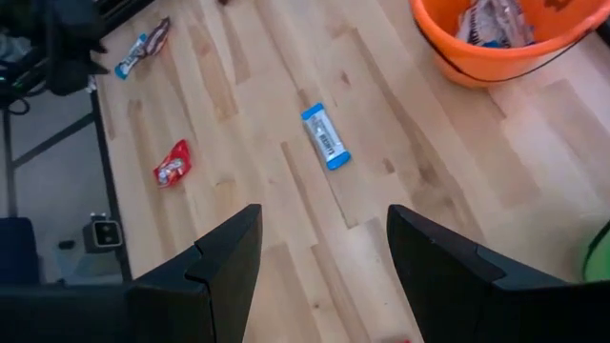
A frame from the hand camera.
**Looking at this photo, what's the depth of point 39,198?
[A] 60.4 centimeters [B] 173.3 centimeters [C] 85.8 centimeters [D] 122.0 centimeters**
[B]

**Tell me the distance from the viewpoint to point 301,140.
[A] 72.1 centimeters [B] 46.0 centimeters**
[B]

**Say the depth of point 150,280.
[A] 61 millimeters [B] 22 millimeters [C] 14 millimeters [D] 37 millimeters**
[A]

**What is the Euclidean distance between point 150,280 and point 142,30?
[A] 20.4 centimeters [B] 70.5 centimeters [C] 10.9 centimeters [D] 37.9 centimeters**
[B]

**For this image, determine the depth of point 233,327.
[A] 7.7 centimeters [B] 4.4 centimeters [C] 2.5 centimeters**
[A]

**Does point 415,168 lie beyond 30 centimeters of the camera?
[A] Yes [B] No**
[A]

